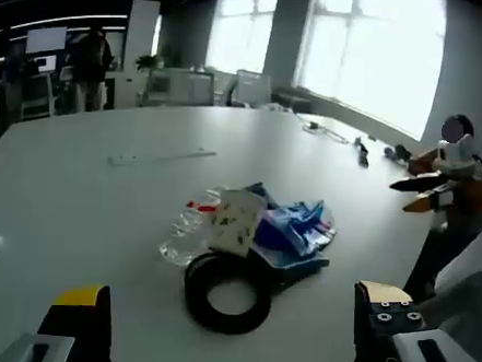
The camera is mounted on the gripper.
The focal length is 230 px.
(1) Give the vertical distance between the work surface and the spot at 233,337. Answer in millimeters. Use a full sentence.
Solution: Relative to the work surface, the height of the spot at 233,337 is 0 mm.
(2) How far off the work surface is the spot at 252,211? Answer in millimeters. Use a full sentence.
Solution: Measured up from the work surface, the spot at 252,211 is at 78 mm.
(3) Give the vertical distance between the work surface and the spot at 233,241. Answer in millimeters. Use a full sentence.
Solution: Relative to the work surface, the height of the spot at 233,241 is 50 mm.
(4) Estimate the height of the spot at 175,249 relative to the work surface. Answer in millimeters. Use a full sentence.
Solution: Relative to the work surface, the height of the spot at 175,249 is 15 mm.
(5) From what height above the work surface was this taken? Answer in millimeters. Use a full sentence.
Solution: The lens's height over the work surface is 248 mm.
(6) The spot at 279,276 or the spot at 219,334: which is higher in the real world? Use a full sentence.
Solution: The one that's higher is the spot at 279,276.
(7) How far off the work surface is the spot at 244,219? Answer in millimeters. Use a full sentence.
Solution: The spot at 244,219 is 71 mm above the work surface.
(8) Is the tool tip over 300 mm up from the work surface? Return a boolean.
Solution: False.
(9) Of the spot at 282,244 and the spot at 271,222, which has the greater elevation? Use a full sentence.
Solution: Of the spot at 282,244 and the spot at 271,222, the spot at 271,222 is higher.
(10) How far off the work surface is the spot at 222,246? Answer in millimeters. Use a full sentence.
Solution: Relative to the work surface, the height of the spot at 222,246 is 43 mm.
